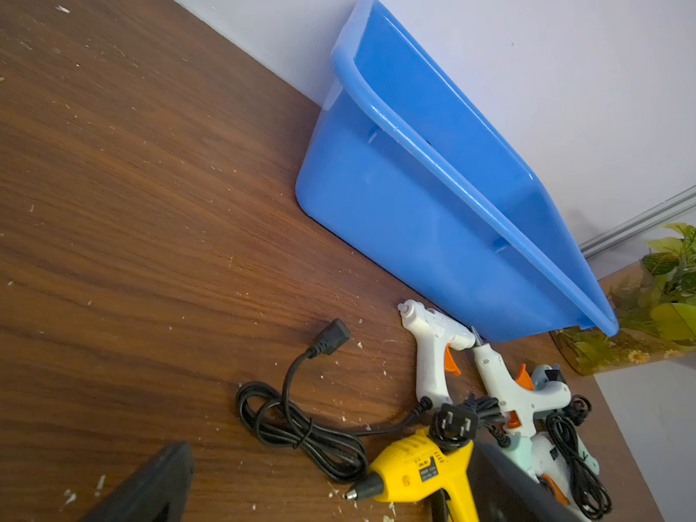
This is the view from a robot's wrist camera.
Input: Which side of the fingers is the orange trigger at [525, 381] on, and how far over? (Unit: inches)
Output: Right by 9.4 inches
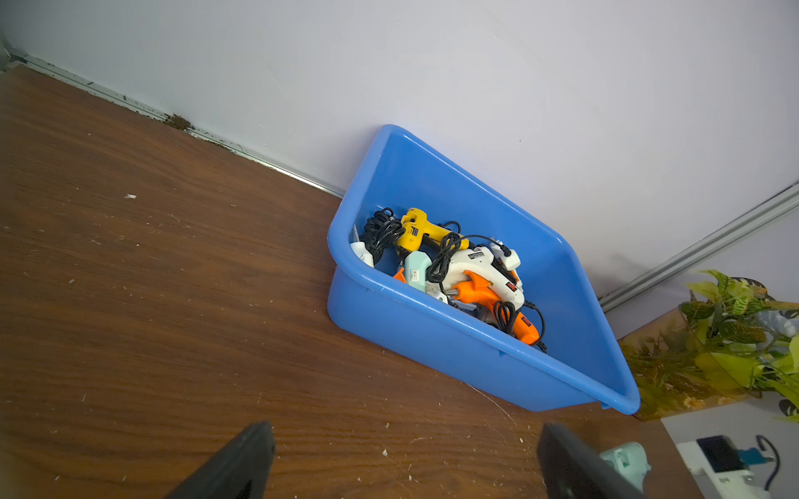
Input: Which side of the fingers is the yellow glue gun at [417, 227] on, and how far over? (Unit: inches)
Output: Right by 1.0 inches
